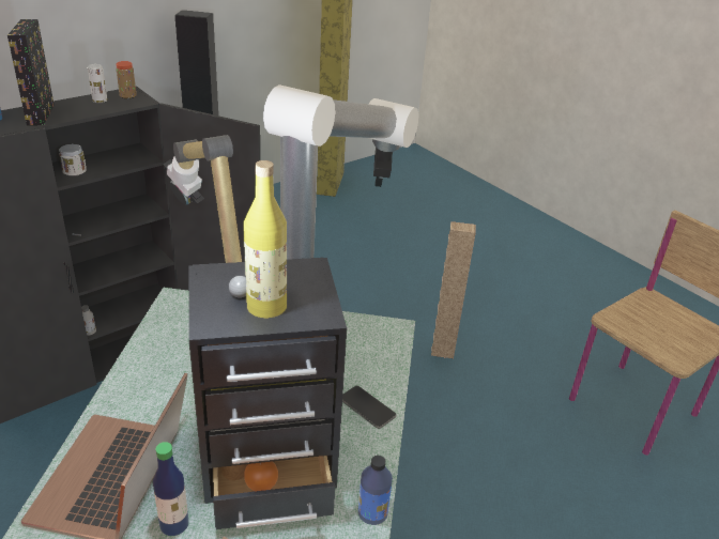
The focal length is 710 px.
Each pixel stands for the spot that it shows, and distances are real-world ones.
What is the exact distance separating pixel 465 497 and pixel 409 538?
296 millimetres

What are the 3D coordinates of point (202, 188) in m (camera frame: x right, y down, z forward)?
(-0.618, -0.318, 2.791)

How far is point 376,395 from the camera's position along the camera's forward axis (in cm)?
183.6

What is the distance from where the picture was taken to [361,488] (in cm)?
147.8

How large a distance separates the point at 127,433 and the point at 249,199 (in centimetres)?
125.7

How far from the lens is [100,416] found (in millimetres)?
1702

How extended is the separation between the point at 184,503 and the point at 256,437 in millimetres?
198

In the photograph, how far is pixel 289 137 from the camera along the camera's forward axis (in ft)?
5.060

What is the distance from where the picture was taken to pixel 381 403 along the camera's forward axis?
5.905 feet

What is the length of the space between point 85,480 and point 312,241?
739mm

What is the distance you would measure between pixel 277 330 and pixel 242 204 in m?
1.523

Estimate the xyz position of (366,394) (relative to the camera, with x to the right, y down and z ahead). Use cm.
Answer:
(1.8, 32.0, 182.5)

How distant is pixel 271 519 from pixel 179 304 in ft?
2.823

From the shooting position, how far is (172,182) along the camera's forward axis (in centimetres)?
209.8

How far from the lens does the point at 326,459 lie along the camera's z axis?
60.40 inches

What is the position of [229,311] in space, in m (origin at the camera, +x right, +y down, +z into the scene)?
(-0.247, 0.080, 1.348)

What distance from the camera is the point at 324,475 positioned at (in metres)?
1.535

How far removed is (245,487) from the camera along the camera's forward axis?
1.551 metres
